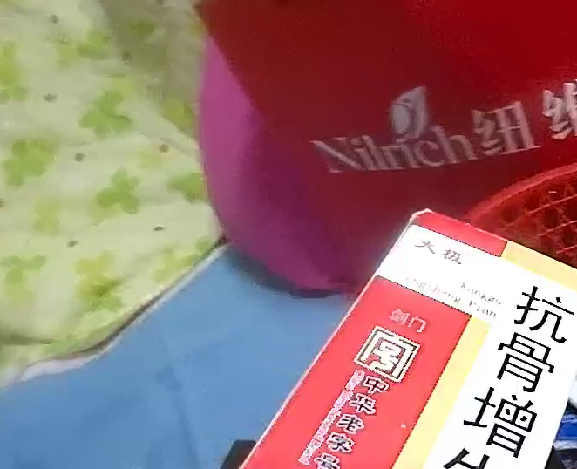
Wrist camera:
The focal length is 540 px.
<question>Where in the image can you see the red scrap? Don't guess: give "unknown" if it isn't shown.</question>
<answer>unknown</answer>
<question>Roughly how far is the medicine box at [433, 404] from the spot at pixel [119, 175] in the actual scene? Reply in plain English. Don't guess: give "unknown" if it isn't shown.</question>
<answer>Around 102.5 centimetres.</answer>
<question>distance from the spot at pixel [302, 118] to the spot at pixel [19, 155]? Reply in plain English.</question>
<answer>Roughly 85.3 centimetres in a straight line.</answer>
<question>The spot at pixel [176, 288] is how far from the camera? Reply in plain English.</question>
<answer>Approximately 88.9 centimetres.</answer>
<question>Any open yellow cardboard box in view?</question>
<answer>no</answer>
